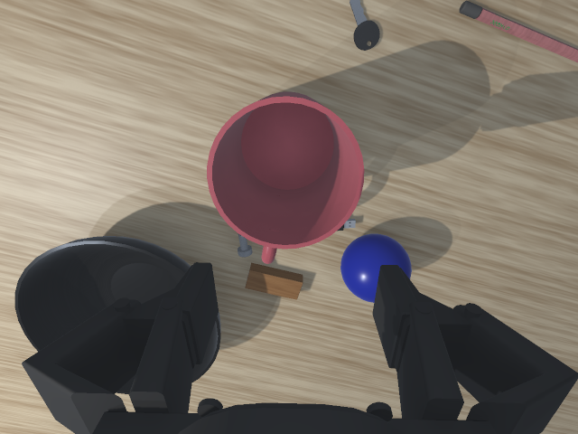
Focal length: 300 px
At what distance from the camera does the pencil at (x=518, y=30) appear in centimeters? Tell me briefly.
23.1 centimeters.
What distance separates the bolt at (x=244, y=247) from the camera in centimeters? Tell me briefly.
30.8 centimeters from the camera.
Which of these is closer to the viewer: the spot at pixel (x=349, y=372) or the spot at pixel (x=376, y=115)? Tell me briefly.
Should be the spot at pixel (x=376, y=115).
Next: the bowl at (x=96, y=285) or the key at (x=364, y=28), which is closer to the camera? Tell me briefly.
That would be the key.
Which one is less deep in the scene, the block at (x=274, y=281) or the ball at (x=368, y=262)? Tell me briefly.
The ball is closer.
